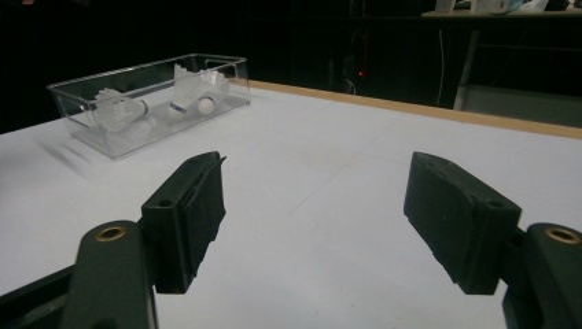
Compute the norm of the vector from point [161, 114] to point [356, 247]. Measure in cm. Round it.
32 cm

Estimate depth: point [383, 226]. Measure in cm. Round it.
24 cm

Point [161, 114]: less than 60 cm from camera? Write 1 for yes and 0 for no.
1

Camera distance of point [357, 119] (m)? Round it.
0.43 m

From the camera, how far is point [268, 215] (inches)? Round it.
10 in

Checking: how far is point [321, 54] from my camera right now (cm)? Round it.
169 cm

